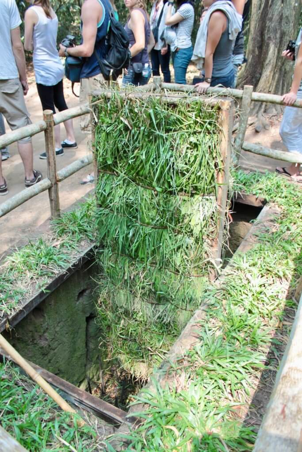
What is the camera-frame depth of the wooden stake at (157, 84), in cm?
435.9
